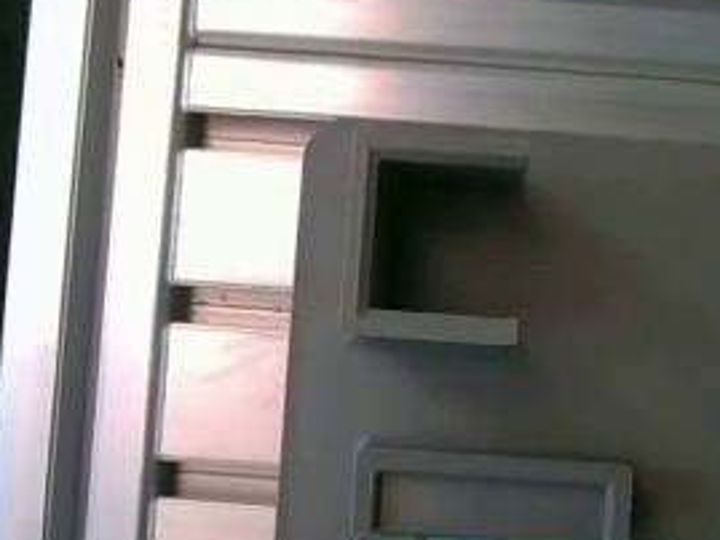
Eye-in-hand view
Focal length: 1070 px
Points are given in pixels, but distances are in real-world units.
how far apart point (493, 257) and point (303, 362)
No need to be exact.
5 centimeters
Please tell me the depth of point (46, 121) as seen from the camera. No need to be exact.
25 centimeters
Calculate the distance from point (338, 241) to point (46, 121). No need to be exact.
7 centimeters
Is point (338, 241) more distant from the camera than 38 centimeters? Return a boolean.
False
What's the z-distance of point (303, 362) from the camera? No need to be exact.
24 centimeters
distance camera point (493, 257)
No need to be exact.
23 centimeters
